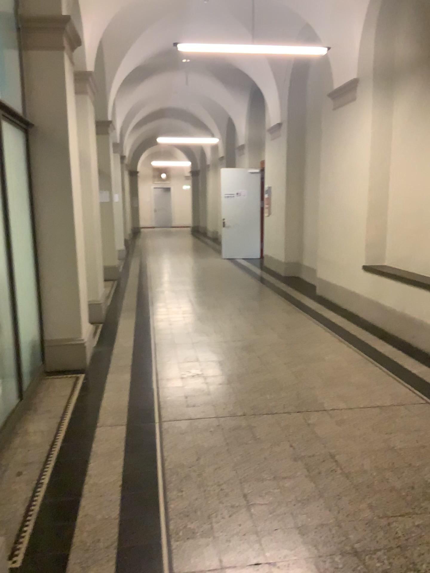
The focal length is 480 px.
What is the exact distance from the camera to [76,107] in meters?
4.47

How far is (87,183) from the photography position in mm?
4836

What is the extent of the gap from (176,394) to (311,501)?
62.0 inches

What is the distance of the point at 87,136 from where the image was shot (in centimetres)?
483

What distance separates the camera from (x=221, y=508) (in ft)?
7.87

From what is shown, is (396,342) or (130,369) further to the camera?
(396,342)

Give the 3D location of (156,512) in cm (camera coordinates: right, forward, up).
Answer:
(-28, 236, -115)

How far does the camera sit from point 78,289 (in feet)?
14.9

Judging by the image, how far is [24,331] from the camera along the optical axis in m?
3.56

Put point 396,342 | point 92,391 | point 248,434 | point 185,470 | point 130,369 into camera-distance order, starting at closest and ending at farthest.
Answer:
point 185,470, point 248,434, point 92,391, point 130,369, point 396,342

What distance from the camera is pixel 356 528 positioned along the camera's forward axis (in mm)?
2240

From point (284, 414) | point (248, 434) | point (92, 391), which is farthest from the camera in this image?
point (92, 391)

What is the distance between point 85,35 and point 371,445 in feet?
15.4

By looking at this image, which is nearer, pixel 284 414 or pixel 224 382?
pixel 284 414

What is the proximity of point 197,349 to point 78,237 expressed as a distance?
1587 millimetres

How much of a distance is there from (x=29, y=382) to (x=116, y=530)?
1.88 meters

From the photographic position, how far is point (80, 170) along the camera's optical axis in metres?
4.64

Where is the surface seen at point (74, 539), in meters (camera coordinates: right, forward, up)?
(-0.64, 2.19, -1.18)

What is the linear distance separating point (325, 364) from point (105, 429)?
83.3 inches

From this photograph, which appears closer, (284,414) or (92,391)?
(284,414)

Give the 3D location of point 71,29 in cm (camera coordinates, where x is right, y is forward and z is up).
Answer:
(-121, 408, 214)

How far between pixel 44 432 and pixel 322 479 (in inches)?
71.2

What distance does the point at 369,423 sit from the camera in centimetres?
328
